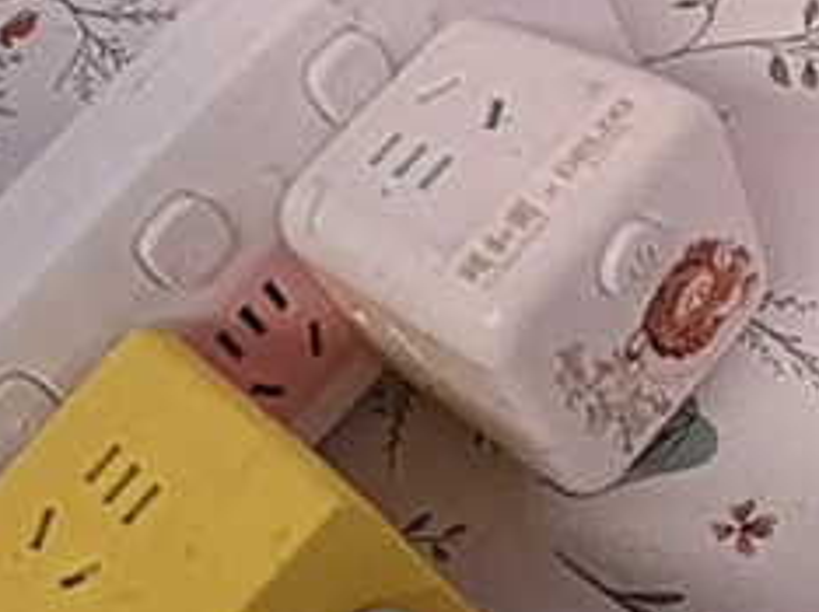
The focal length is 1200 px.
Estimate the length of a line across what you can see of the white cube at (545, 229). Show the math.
Real size ≈ 7.5 cm
Opposite edges: (380, 92), (711, 367)
Apparent size = √((711 - 380)² + (367 - 92)²) = 430 px
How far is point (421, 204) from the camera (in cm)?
18.2
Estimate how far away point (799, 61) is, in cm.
24.5
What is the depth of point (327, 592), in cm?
16.5
